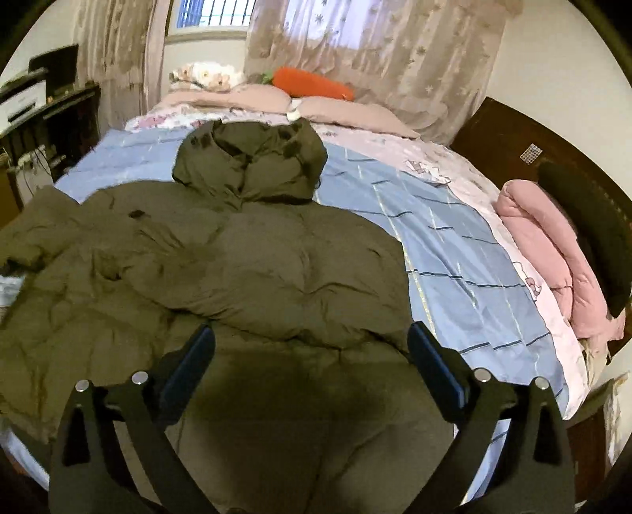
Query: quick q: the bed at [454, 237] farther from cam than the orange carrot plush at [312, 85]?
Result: nope
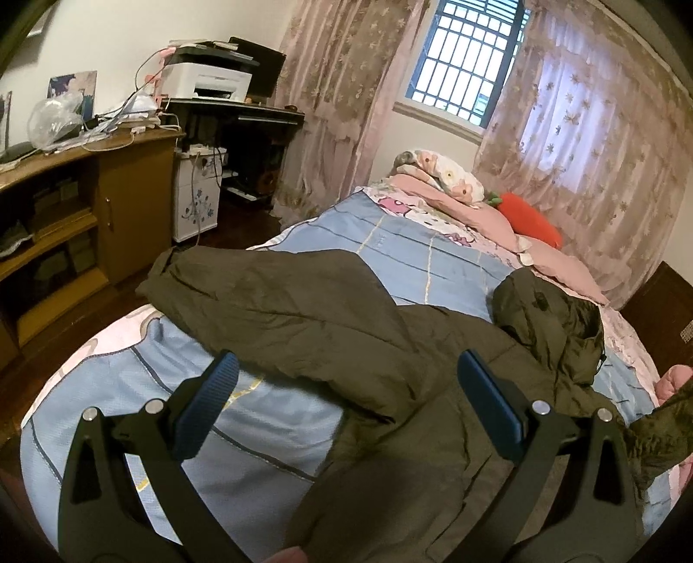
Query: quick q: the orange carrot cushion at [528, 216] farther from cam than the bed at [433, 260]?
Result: yep
